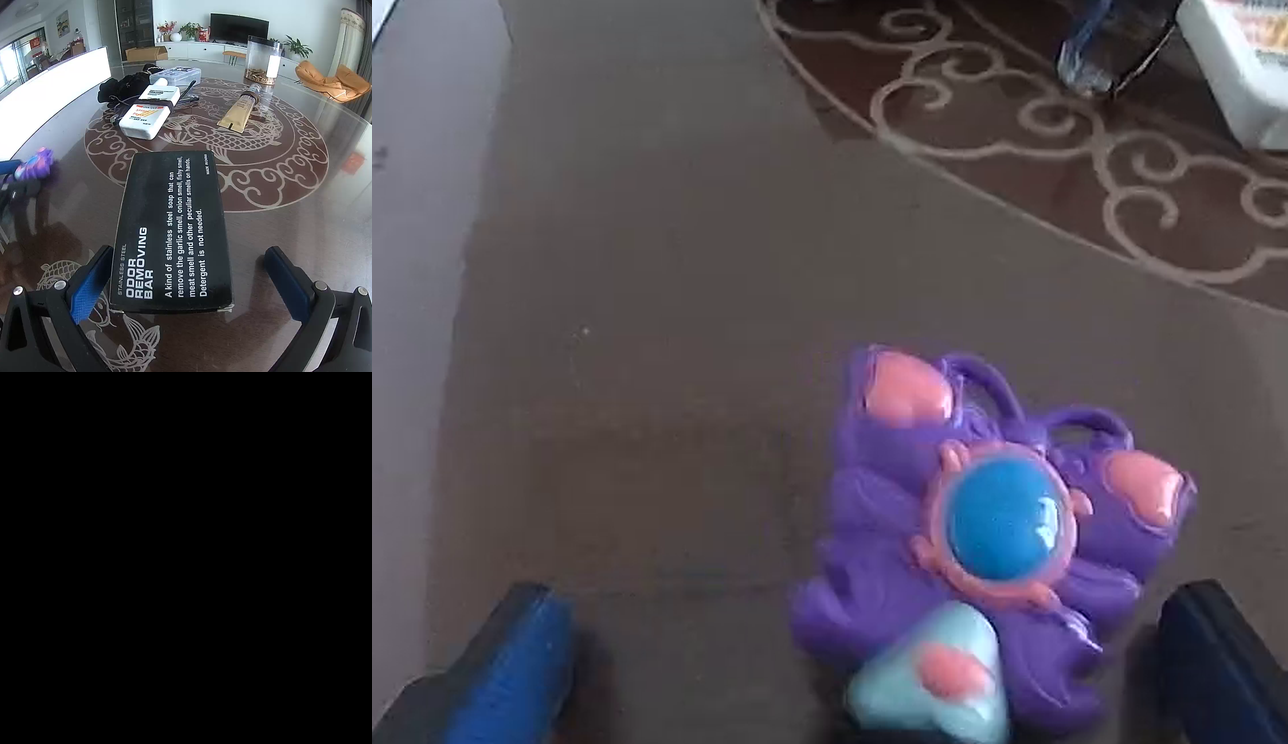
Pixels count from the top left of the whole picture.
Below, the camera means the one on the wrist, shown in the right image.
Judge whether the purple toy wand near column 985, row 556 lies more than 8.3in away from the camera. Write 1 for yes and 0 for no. 0
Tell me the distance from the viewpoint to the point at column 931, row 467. 0.100m
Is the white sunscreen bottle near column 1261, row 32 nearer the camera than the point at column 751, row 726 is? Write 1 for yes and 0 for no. 0
